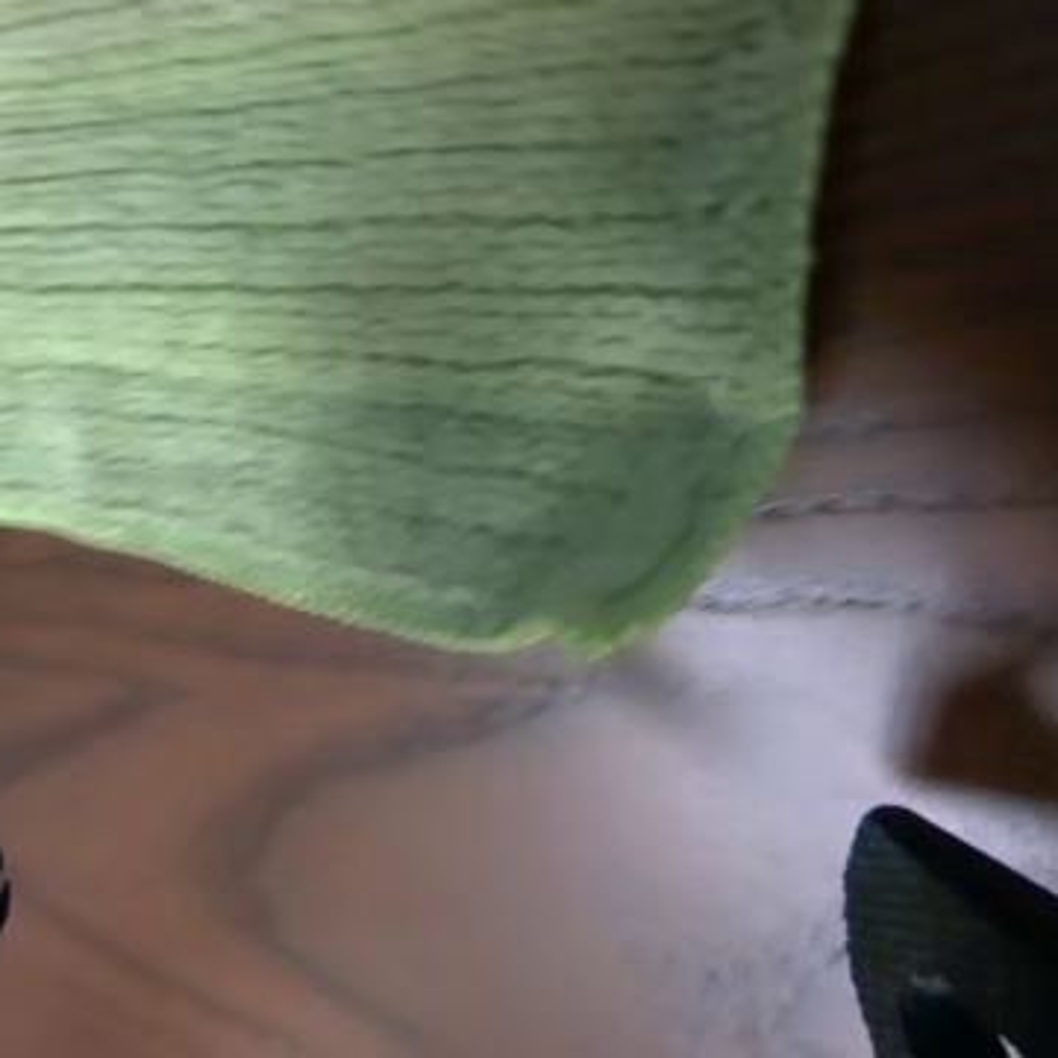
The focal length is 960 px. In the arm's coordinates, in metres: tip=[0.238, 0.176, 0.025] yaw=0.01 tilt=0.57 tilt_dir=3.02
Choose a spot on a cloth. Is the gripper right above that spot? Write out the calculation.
Cloth: pixel (277, 292)
Going straight down, the gripper lands at: (569, 709)
Error right in the image ≈ -0.046 m
Error up in the image ≈ 0.050 m
Image right, in the arm's axes = (cos(yaw), sin(yaw)) = (cos(0.01), sin(0.01)) = (1.000, 0.010)
Image up, in the arm's axes = (-sin(yaw), cos(yaw)) = (-0.010, 1.000)
Move = error right · image right + error up · image up = -0.046 · (1.000, 0.010) + 0.050 · (-0.010, 1.000) = (-0.046, 0.050) m
New position = tip + move = (0.238, 0.176) + (-0.046, 0.050) = (0.192, 0.226) m
Distance to move = √((-0.046)² + 0.050²) = 0.068 m
Lined up (within 0.02 m)? 0.068 ≥ 0.02, so no
